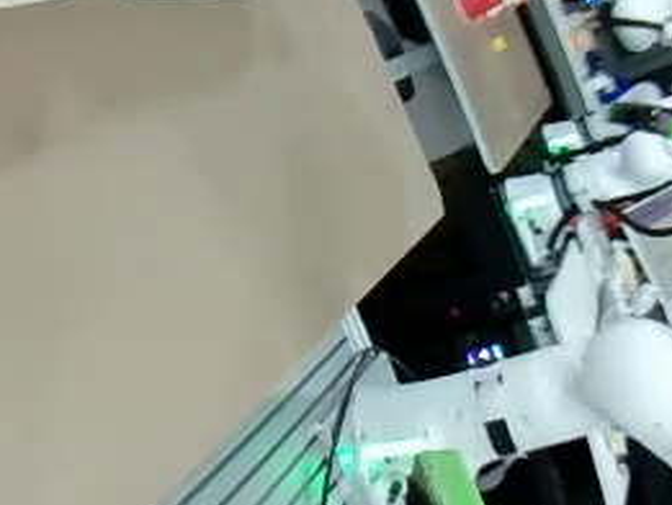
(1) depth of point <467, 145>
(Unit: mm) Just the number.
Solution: 2167
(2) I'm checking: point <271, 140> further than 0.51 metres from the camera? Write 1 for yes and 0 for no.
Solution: 1
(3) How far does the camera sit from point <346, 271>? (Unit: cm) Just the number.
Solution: 87
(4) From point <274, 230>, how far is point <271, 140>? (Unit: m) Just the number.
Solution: 0.09
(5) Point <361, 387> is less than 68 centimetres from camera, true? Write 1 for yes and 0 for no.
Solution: 0
